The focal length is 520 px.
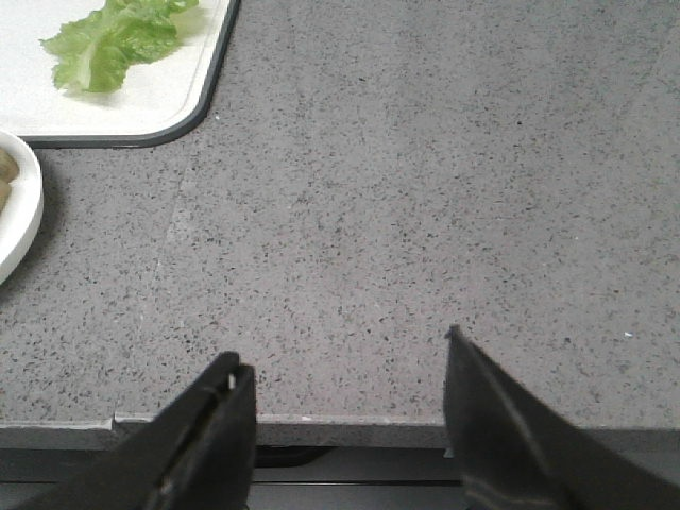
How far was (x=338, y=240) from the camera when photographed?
0.320 m

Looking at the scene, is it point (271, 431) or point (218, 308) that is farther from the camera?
point (218, 308)

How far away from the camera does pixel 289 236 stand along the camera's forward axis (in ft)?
1.063

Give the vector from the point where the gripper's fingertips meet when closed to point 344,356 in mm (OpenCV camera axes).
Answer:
(1, 27, 157)

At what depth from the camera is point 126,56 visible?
1.410 ft

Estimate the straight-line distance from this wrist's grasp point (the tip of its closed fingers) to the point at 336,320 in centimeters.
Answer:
17.0

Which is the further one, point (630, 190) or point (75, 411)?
point (630, 190)

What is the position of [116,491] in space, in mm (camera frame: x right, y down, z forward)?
(-27, 31, 66)

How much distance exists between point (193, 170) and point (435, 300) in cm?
18.8

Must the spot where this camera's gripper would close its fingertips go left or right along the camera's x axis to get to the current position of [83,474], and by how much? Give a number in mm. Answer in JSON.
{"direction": "left", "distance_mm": 37}

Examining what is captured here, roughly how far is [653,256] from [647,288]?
0.078ft

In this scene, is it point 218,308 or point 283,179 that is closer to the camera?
point 218,308

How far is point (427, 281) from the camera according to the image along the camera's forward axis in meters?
0.300

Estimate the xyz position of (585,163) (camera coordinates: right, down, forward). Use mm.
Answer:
(166, -53, 350)

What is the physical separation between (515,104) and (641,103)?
3.49 inches

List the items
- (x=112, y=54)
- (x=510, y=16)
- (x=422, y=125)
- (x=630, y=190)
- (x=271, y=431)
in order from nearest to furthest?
(x=271, y=431)
(x=630, y=190)
(x=422, y=125)
(x=112, y=54)
(x=510, y=16)

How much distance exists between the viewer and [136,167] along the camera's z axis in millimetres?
367

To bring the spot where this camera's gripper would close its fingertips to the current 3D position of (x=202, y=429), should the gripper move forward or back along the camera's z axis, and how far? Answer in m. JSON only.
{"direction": "back", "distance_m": 0.034}

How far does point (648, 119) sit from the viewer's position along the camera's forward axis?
0.373m

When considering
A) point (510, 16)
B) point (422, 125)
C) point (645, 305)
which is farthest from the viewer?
point (510, 16)

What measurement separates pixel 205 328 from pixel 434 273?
13.2 centimetres

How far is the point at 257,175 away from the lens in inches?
14.07

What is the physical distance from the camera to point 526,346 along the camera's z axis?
272mm

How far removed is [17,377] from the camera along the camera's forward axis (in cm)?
27.5

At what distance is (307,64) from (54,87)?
0.663ft

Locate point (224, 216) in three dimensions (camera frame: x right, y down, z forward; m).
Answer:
(-0.072, -0.017, 0.336)

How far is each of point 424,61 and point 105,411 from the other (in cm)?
34.0
